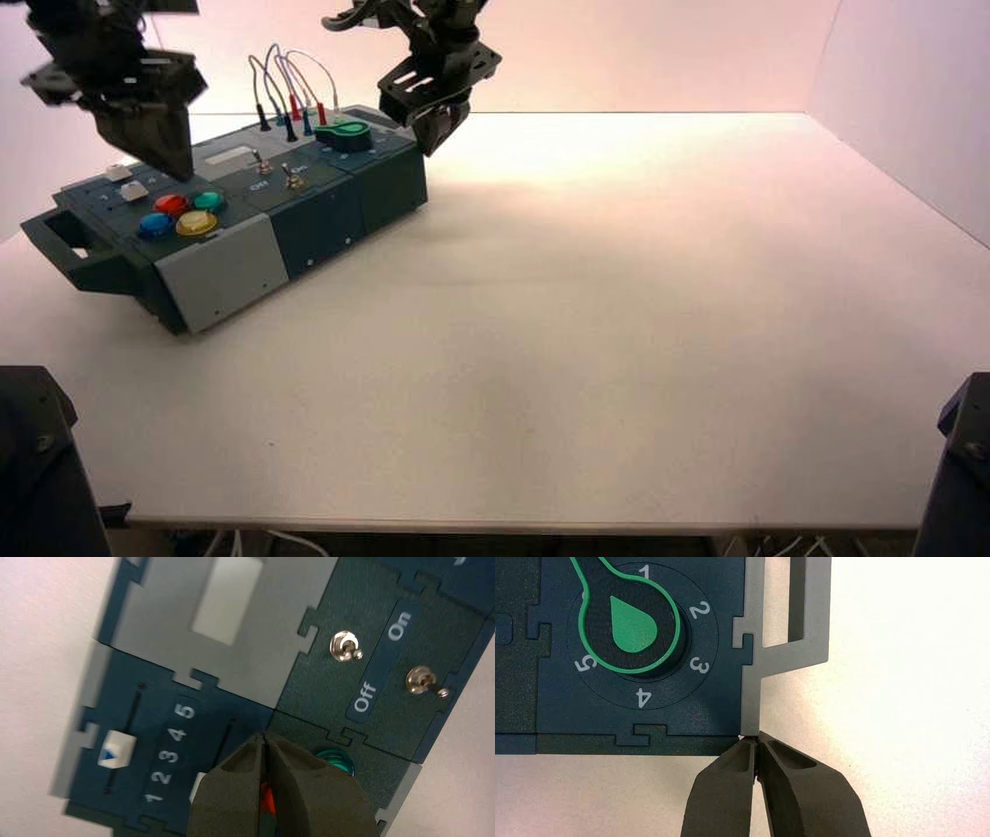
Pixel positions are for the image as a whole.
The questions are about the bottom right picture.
Question: Which is farther from the spot the photo was taken from, point (846, 642) or point (715, 794)? Tell me briefly.
Answer: That would be point (846, 642).

Question: Find out if point (845, 604) is farther than 44 centimeters from the camera
Answer: no

Question: Which of point (906, 621) and point (705, 628) is at the front, depth-wise? Tell me briefly.
Answer: point (705, 628)

Question: Please tell me whether point (514, 685) or point (578, 775) is farther from the camera. Tell me briefly.
Answer: My answer is point (578, 775).

Question: Estimate how far point (715, 794) lies from point (705, 628) in the physical scene. (Unit: centimeters) Tell me briefly.
Answer: That's roughly 8.0 centimeters.

